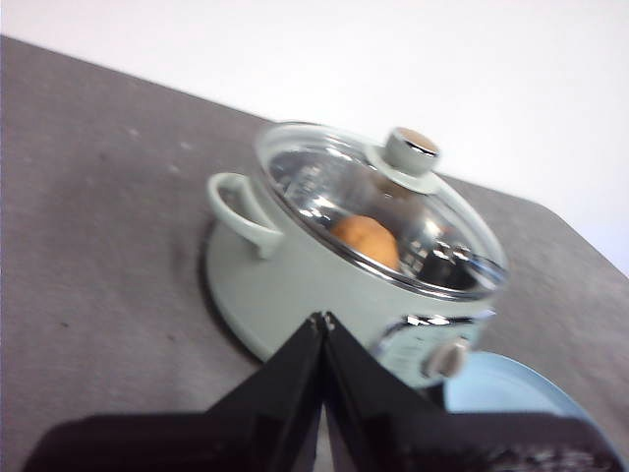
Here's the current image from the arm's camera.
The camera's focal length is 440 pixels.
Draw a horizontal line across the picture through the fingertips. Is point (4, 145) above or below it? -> above
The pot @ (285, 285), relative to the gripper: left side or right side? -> left
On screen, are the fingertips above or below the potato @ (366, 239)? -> below
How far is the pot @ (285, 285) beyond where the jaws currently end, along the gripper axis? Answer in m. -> 0.158 m
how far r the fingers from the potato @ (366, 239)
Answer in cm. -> 24.5 cm
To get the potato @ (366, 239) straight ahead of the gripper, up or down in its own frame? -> down
